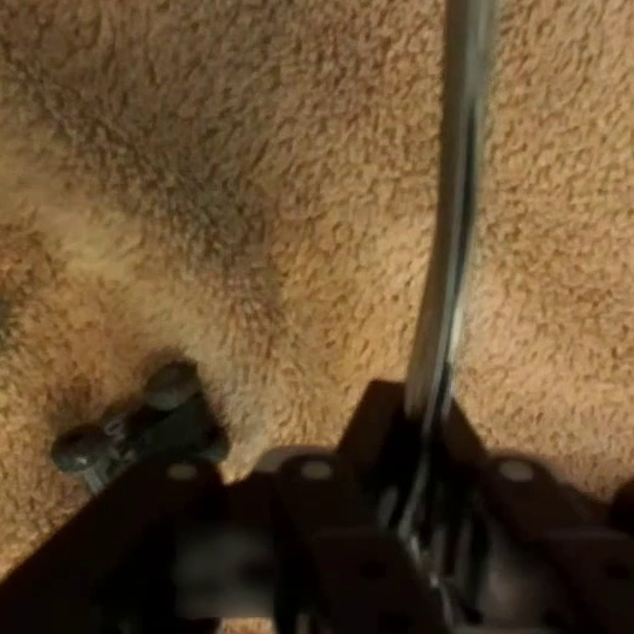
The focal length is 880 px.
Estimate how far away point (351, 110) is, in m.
0.200
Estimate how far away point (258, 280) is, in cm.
21.1
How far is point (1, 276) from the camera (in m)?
0.199
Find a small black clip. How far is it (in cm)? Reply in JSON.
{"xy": [165, 415], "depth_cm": 21.3}
